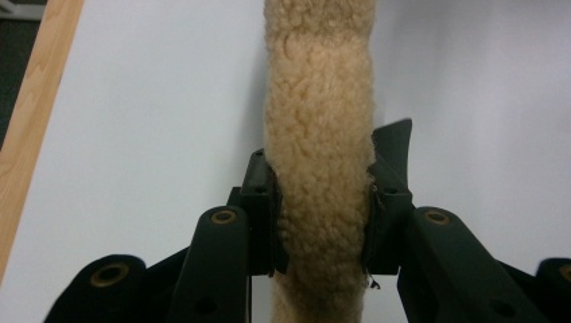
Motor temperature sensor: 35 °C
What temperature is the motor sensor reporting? The motor temperature sensor reads 35 °C.
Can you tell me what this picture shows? A black robotic gripper is holding a long, fluffy tan piece of material above a white surface with a wooden edge.
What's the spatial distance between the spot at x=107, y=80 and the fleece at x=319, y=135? 0.304 m
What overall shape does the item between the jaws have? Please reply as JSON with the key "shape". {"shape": "long strip"}
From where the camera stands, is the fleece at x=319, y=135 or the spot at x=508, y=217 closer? The fleece at x=319, y=135
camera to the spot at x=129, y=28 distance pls 0.307 m
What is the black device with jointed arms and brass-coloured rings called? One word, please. Gripper
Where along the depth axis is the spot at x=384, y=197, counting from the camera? 0.077 m
